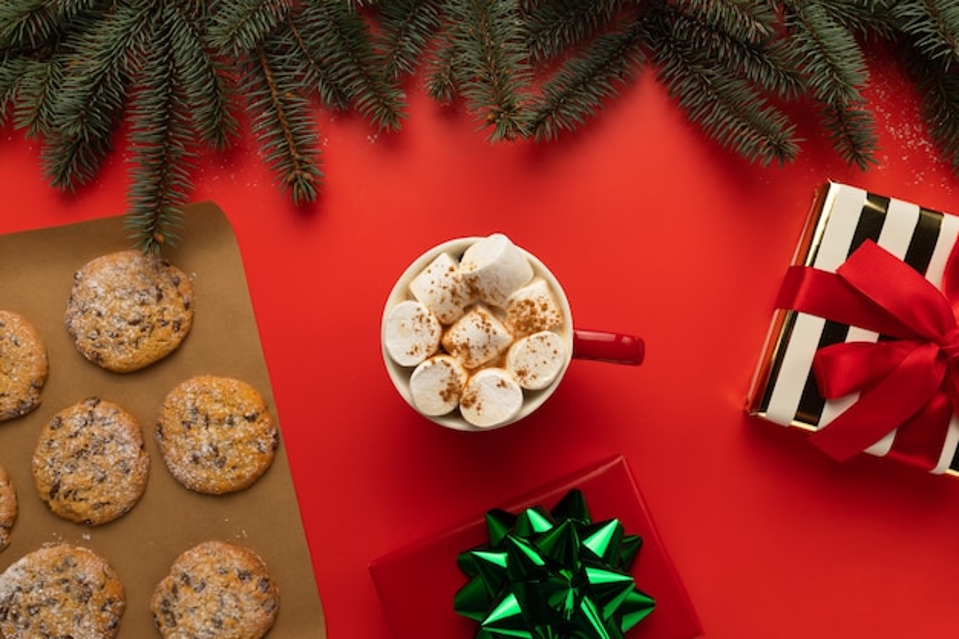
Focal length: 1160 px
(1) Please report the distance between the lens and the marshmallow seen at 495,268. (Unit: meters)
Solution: 0.535
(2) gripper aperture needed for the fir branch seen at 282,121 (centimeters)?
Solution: 3.2
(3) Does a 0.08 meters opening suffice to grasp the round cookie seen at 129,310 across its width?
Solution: yes
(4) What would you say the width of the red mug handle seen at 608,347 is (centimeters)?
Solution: 1.3
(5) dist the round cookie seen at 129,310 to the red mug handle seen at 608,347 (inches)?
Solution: 10.1
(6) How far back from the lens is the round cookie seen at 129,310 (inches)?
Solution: 24.2
